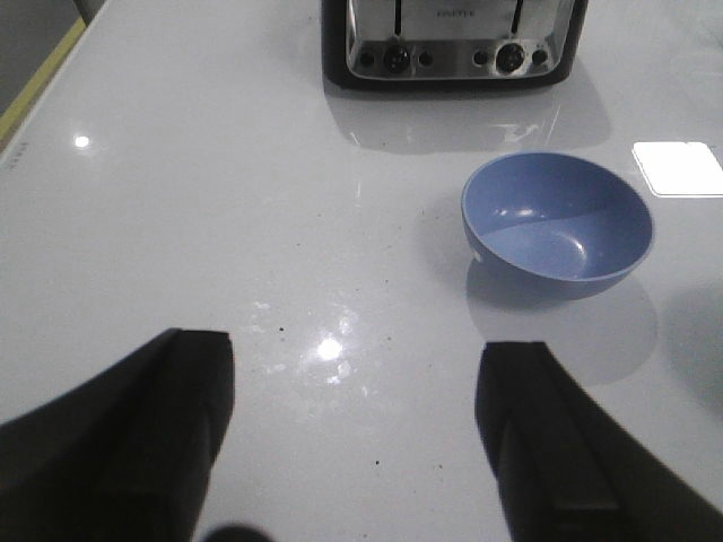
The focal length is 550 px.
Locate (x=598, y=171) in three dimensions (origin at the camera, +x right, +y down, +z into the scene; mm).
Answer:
(185, -59, 439)

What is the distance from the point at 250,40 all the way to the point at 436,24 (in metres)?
0.257

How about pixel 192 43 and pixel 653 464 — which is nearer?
pixel 653 464

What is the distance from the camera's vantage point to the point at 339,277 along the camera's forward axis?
0.433m

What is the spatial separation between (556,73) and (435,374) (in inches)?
14.41

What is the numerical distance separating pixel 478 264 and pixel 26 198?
39.9cm

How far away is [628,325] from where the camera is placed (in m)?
0.403

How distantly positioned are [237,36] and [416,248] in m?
0.408

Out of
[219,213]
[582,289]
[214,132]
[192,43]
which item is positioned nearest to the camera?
[582,289]

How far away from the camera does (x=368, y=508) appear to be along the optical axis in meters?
0.319

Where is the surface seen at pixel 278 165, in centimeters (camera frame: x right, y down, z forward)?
(-8.0, -7.6, 52.5)

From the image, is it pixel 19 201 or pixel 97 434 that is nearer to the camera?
pixel 97 434

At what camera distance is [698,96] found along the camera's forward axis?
59.6 cm

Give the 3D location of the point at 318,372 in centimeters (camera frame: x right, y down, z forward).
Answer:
(-3.0, 8.6, 37.8)

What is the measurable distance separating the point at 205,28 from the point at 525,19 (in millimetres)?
399

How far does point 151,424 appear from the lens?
8.5 centimetres

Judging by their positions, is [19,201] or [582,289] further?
[19,201]

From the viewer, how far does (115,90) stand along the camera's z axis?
614mm

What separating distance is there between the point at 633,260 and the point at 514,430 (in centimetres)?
33.1

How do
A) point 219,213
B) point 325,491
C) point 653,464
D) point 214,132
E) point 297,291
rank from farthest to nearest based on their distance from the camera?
point 214,132
point 219,213
point 297,291
point 325,491
point 653,464

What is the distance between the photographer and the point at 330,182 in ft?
1.669

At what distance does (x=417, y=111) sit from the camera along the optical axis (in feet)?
1.918

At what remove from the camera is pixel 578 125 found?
0.564 m
